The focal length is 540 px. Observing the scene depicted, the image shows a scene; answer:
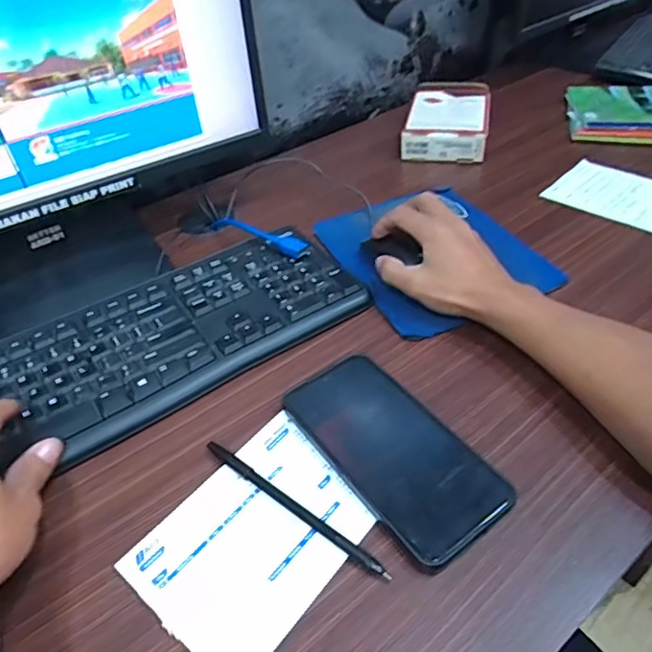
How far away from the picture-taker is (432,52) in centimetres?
86.7

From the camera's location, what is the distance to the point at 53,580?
0.323m

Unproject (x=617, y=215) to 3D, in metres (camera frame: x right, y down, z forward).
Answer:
(0.310, -0.118, 0.573)

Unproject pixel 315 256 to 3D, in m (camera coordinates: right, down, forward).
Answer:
(-0.010, -0.067, 0.517)

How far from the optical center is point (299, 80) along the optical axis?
2.424 ft

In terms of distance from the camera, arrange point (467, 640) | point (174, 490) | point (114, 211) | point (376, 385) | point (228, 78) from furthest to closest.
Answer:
point (114, 211), point (228, 78), point (376, 385), point (174, 490), point (467, 640)

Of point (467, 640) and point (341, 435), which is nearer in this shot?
point (467, 640)

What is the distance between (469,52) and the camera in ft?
3.020

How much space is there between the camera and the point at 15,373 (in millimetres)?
430

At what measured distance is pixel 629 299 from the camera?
1.909 feet

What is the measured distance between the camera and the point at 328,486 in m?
0.358

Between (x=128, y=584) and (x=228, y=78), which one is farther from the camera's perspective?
(x=228, y=78)

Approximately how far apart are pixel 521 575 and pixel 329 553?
112 mm

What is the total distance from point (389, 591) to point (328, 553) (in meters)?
0.041

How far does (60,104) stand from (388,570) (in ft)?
1.494

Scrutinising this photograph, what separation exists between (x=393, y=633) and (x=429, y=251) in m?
0.283

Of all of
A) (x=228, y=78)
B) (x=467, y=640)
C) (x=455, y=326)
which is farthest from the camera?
(x=228, y=78)

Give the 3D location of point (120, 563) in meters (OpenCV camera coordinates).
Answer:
(-0.125, 0.144, 0.327)

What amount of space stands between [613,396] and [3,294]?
1.738ft

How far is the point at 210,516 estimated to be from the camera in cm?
34.7

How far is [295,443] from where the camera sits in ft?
1.259

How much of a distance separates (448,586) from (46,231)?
1.641 feet
